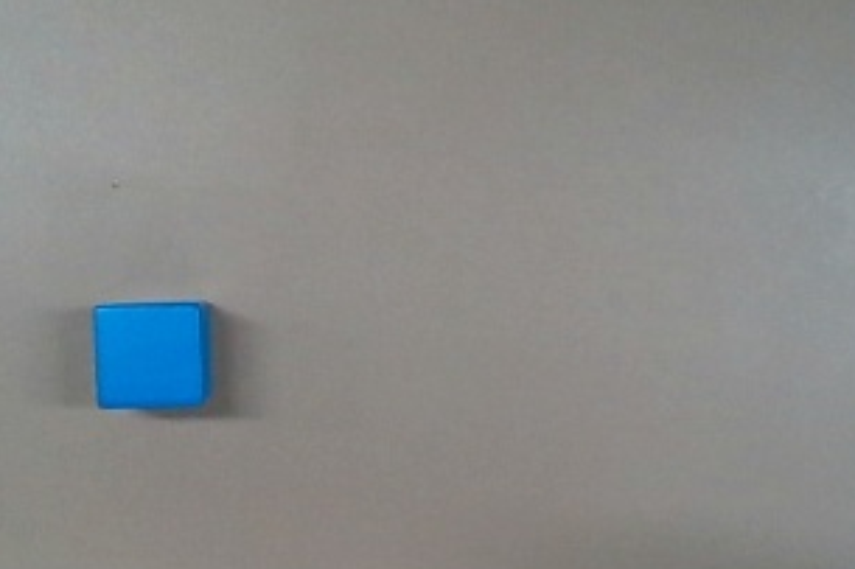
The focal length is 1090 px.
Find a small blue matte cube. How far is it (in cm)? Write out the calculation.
Position in the image: (152, 346)
Endpoints: (96, 357), (208, 357)
Size in the image = 208 - 96 = 112 px
Physical size ~ 5.2 cm
Distance from the camera = focal length * physical size / size in the image = 1090 * 5.2 / 112 = 50.6 cm
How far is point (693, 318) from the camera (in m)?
0.57
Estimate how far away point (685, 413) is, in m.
0.57
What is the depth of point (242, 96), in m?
0.55
